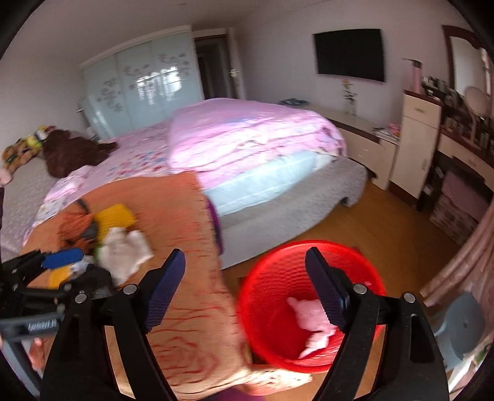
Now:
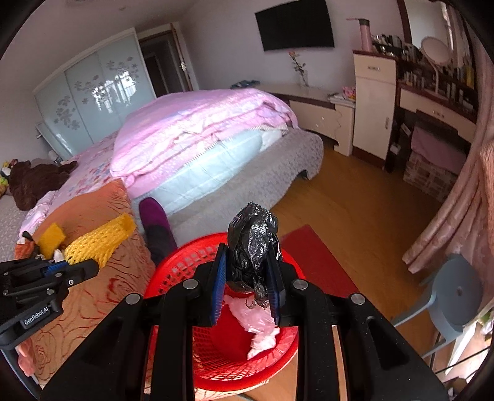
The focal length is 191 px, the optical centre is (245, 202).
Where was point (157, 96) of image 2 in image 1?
[206, 97]
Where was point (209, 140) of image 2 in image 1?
[270, 152]
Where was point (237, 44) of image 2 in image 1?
[291, 61]
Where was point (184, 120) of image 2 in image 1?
[251, 129]
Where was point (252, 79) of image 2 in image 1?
[301, 99]
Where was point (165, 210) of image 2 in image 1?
[217, 211]
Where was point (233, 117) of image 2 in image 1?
[295, 136]
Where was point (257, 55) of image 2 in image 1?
[309, 77]
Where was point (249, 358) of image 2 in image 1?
[302, 356]
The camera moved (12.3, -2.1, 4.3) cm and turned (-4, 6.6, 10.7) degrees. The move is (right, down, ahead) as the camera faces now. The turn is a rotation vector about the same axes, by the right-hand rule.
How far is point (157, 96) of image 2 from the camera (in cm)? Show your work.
Same point in image 1: (206, 97)
Lens distortion: too large to triangulate
Estimated depth ≈ 313.2 cm
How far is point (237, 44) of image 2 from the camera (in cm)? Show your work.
Same point in image 1: (291, 61)
Lens distortion: too large to triangulate
Estimated depth ≈ 191.3 cm
